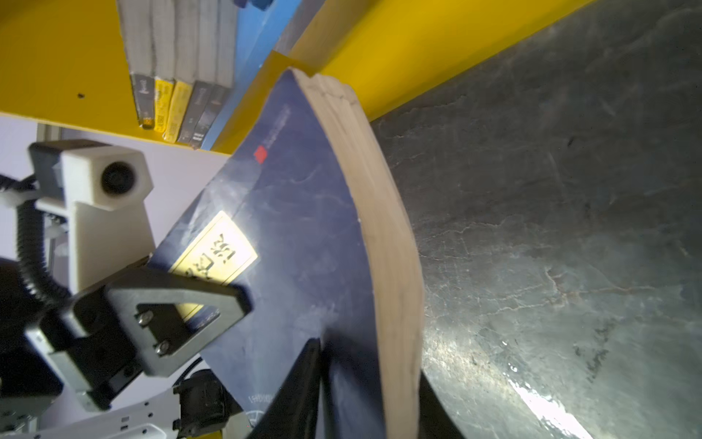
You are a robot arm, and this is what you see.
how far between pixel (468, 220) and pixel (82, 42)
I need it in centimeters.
About 48.6 centimeters, straight-line.
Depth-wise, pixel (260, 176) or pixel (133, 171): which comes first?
Pixel (260, 176) is closest.
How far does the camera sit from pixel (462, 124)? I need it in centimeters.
Close to 20.0 centimeters.
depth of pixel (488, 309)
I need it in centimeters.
Depth: 17.6 centimeters.
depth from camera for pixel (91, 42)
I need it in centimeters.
Looks like 31.1 centimeters.
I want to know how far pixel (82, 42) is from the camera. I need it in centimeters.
About 30.5 centimeters.
